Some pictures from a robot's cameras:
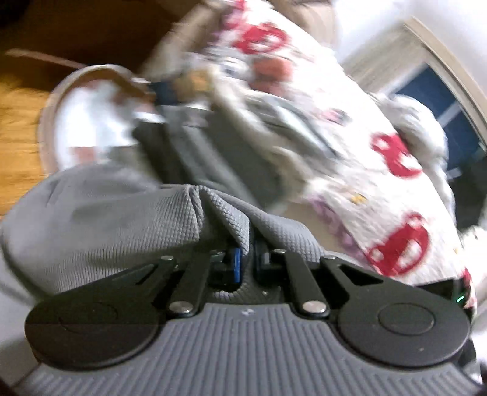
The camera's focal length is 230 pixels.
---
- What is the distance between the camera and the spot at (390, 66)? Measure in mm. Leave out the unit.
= 2109
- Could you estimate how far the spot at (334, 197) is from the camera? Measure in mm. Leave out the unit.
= 678
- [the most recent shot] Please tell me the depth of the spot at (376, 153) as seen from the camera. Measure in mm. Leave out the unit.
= 668
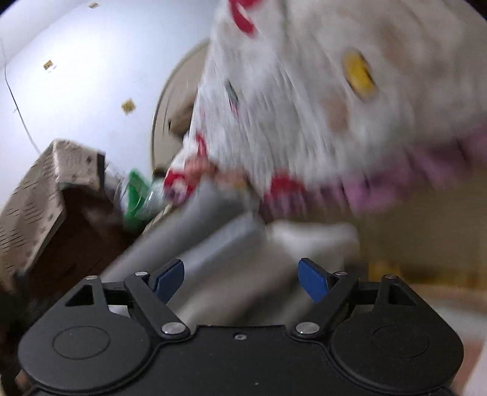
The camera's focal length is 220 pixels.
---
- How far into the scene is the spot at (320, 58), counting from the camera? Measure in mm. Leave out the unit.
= 203
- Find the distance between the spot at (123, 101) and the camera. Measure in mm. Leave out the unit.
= 1094
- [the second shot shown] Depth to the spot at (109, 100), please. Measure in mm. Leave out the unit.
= 1071
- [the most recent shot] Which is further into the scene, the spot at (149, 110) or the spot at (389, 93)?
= spot at (149, 110)
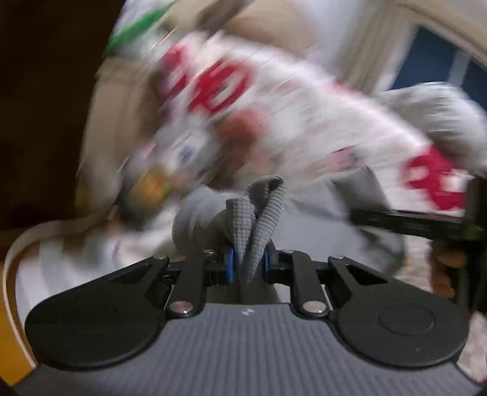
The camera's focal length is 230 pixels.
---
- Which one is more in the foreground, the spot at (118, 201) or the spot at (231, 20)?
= spot at (118, 201)
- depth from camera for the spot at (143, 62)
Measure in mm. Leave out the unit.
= 509
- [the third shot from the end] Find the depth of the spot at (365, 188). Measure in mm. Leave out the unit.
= 660
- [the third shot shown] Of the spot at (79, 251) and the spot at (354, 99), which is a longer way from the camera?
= spot at (354, 99)
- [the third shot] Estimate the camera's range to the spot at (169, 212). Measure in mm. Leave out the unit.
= 546
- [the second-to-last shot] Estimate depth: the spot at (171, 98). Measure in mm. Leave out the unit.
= 1140
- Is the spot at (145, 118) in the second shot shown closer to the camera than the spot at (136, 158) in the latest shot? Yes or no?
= No
